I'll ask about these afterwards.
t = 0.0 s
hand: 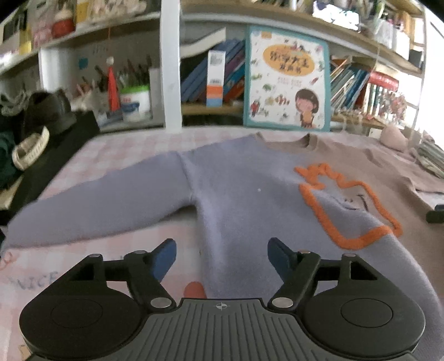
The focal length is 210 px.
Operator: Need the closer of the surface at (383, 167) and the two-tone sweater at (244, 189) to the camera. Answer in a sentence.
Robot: Of the surface at (383, 167) and the two-tone sweater at (244, 189), the shallower in depth is the two-tone sweater at (244, 189).
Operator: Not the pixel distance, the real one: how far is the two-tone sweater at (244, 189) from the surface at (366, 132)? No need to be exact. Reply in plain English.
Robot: Straight-line distance, the two-tone sweater at (244, 189) to the surface at (366, 132): 60 cm.
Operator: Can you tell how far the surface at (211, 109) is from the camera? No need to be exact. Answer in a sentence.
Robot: From the lens, the surface at (211, 109) is about 49 cm away.
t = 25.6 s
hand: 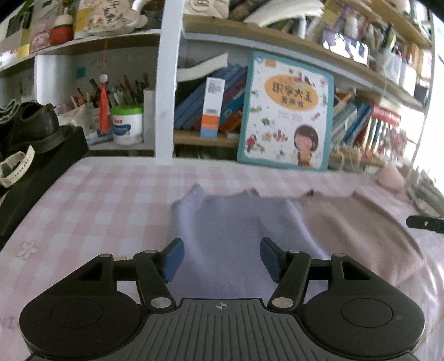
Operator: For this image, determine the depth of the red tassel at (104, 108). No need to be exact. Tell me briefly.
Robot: The red tassel at (104, 108) sits 41 cm from the camera.
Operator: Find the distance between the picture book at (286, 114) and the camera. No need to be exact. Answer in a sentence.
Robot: The picture book at (286, 114) appears at a camera distance of 47 cm.
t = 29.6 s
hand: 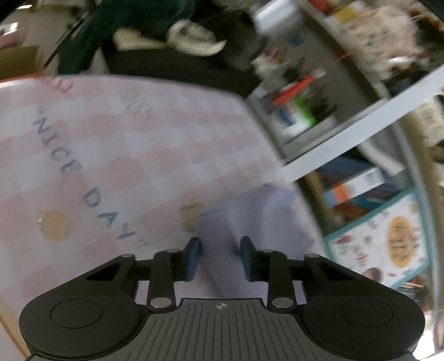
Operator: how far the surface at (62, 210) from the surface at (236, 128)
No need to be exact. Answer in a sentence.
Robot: A string stretched from the surface at (62, 210) to the surface at (236, 128) would measure 31 cm.
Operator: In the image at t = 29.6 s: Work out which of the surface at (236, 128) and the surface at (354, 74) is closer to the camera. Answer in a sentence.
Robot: In the depth comparison of the surface at (236, 128) and the surface at (354, 74), the closer one is the surface at (236, 128).
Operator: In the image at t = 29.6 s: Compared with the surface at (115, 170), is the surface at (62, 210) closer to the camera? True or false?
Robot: True
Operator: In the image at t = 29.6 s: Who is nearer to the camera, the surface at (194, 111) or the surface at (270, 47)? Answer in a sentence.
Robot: Comparing the surface at (194, 111) and the surface at (270, 47), the smaller distance from the camera belongs to the surface at (194, 111).
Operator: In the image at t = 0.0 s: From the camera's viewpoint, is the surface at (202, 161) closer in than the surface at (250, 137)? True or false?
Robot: True
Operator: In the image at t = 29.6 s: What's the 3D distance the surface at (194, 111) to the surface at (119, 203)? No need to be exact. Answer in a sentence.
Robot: The vector from the surface at (194, 111) to the surface at (119, 203) has a length of 19 cm.
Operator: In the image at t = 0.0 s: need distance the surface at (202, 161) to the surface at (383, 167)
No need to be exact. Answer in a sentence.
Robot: As the crow flies, the surface at (202, 161) to the surface at (383, 167) is 37 cm.
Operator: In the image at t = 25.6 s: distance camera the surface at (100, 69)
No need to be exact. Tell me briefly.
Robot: The scene depth at the surface at (100, 69) is 56 cm.
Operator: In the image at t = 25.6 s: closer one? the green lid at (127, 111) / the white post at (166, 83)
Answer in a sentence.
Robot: Of the green lid at (127, 111) and the white post at (166, 83), the shallower in depth is the white post.
